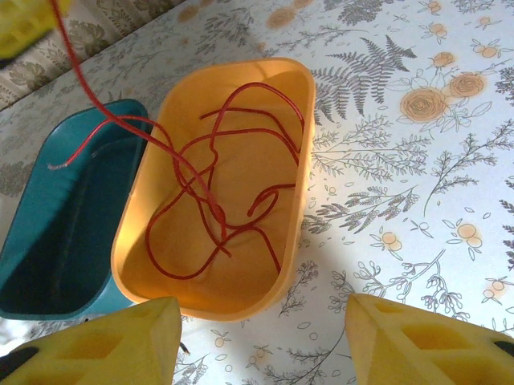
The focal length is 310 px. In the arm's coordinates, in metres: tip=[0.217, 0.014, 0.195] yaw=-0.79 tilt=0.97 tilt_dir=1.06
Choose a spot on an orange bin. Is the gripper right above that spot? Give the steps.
Orange bin: at (239, 285)
Going straight down, the gripper lands at: (346, 335)
Offset right in the image ≈ -0.090 m
Offset up in the image ≈ 0.046 m
Image right, in the arm's axes = (cos(yaw), sin(yaw)) = (cos(-0.79), sin(-0.79)) = (0.704, -0.710)
Image up, in the arm's axes = (-sin(yaw), cos(yaw)) = (0.710, 0.704)
Move = offset right × image right + offset up × image up = -0.090 × (0.704, -0.710) + 0.046 × (0.710, 0.704) = (-0.031, 0.096) m
Target = tip + move = (0.217, 0.014) + (-0.031, 0.096) = (0.186, 0.110) m
Distance to move = √((-0.031)² + 0.096²) = 0.101 m
Lined up (within 0.02 m)? 0.101 ≥ 0.02, so no
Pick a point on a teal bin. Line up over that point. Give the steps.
Teal bin: at (56, 277)
Going straight down, the gripper lands at: (346, 335)
Offset right in the image ≈ -0.330 m
Offset up in the image ≈ 0.072 m
Image right, in the arm's axes = (cos(yaw), sin(yaw)) = (cos(-0.79), sin(-0.79)) = (0.704, -0.710)
Image up, in the arm's axes = (-sin(yaw), cos(yaw)) = (0.710, 0.704)
Move = offset right × image right + offset up × image up = -0.330 × (0.704, -0.710) + 0.072 × (0.710, 0.704) = (-0.181, 0.285) m
Target = tip + move = (0.217, 0.014) + (-0.181, 0.285) = (0.036, 0.299) m
Distance to move = √((-0.181)² + 0.285²) = 0.338 m
Lined up before the move (within 0.02 m)? 0.338 ≥ 0.02, so no
